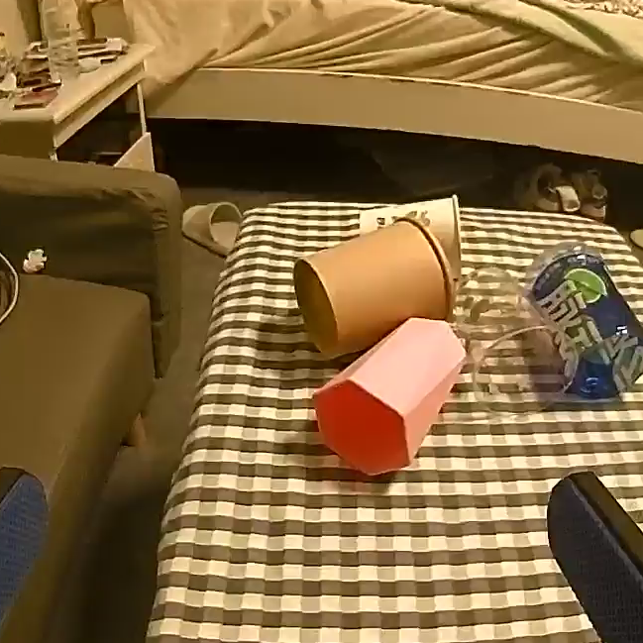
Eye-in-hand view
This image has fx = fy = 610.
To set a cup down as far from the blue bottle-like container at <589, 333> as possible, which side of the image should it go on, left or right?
Left.

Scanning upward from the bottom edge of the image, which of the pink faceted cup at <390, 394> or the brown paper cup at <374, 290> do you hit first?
The pink faceted cup.

